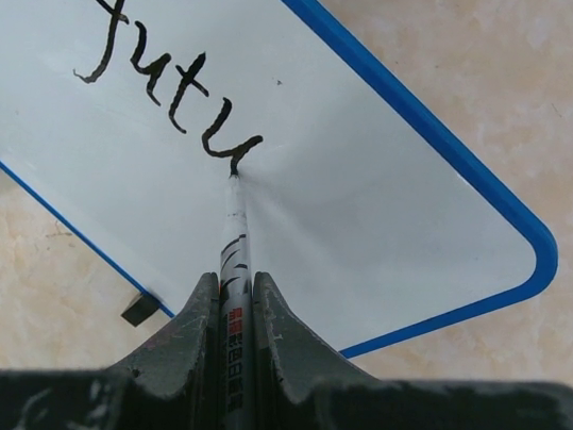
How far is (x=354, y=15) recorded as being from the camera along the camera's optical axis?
12.45 inches

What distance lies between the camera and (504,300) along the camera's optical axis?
16.6cm

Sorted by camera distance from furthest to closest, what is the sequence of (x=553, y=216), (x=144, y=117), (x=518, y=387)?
(x=553, y=216) > (x=144, y=117) > (x=518, y=387)

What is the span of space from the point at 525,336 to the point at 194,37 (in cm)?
32.7

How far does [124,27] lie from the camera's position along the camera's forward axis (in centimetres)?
16.4

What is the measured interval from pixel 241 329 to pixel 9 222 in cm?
26.0

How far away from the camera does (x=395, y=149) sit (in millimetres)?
147

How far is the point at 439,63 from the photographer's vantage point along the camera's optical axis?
327 mm

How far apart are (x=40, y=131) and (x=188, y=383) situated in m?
0.212

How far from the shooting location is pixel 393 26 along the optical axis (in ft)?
1.052

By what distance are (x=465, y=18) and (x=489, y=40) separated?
0.023m

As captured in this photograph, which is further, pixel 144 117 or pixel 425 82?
pixel 425 82

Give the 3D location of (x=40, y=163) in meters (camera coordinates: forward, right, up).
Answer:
(0.249, -0.138, 0.029)

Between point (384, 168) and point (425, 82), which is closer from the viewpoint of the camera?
point (384, 168)

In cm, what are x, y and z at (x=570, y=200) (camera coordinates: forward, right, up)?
(34.9, 20.7, 1.0)

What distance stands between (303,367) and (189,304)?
1.62 inches

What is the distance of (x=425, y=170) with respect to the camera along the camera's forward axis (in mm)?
148

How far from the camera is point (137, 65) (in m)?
0.173

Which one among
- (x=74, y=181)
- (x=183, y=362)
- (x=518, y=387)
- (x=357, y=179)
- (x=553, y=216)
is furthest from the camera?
(x=553, y=216)

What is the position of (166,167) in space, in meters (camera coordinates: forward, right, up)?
(0.202, -0.054, 0.021)

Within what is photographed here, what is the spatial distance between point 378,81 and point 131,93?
10.2 cm

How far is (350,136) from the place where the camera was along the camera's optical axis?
0.152 meters
